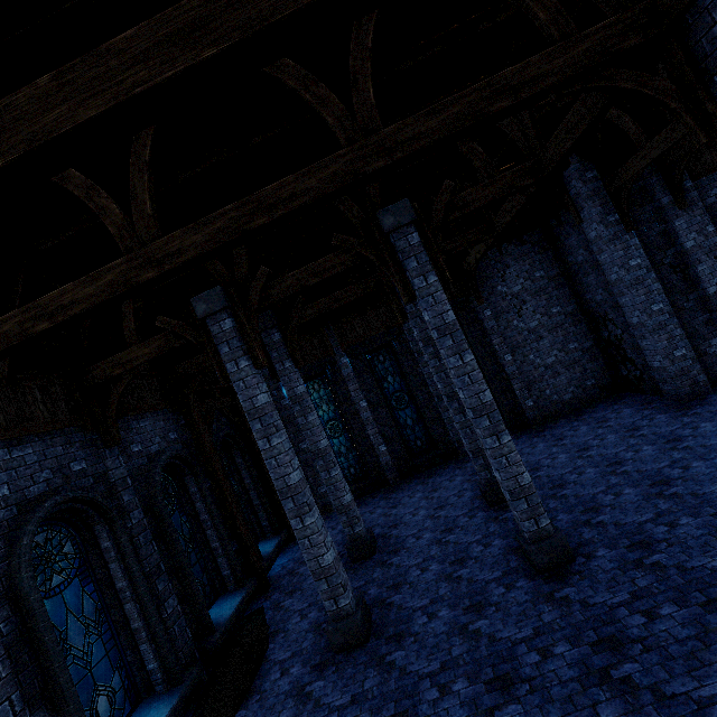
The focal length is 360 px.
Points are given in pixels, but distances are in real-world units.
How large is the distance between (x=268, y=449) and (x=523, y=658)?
5099 millimetres

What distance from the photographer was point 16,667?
15.8 feet

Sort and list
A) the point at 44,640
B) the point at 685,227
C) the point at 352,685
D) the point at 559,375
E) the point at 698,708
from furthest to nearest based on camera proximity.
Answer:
1. the point at 559,375
2. the point at 685,227
3. the point at 352,685
4. the point at 44,640
5. the point at 698,708

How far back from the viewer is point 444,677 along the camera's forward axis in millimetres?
5262

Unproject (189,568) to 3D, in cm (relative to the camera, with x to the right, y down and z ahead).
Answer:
(-378, 471, 804)

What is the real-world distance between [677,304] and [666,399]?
2.97 meters

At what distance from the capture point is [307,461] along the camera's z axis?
581 inches

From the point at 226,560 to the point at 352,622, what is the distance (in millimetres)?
4661

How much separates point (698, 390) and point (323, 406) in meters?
12.5

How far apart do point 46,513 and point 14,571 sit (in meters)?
0.82

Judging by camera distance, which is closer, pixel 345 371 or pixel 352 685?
pixel 352 685

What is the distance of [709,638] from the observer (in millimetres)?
4277

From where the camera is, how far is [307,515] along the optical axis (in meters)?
6.82

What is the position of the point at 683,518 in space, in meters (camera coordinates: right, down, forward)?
(5.70, 2.80, 6.28)

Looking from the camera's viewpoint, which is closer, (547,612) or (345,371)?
(547,612)

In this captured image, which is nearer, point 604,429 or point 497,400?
point 604,429

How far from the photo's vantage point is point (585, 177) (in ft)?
35.9

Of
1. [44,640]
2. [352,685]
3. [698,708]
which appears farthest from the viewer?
[352,685]

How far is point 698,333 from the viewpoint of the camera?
1084 cm

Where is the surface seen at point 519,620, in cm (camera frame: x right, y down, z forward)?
(254, 414, 567)

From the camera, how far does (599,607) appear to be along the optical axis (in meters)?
5.28

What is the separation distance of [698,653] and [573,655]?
1.36m

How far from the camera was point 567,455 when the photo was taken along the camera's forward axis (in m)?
10.5
